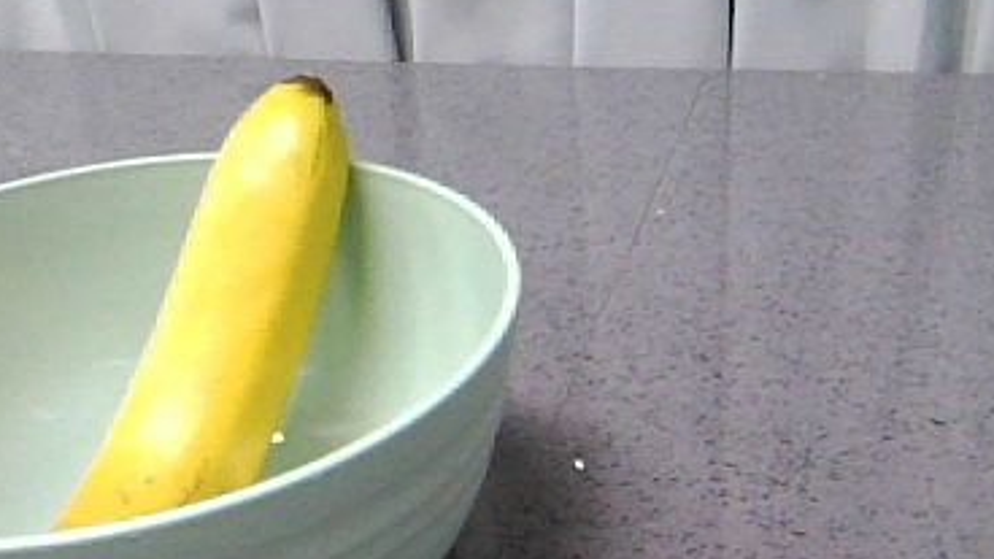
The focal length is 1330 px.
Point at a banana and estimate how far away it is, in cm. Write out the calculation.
Pixel: (198, 414)
Edge pixels: (165, 293), (304, 354)
Size in pixels = sqrt((304 - 165)^2 + (354 - 293)^2) = 152 px
Real size: about 4.0 cm
Distance from the camera = focal length * real size / size in pixels = 1330 * 4.0 / 152 = 35.0 cm
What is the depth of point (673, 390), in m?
0.456
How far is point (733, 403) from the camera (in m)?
0.445
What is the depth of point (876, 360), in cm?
46.4
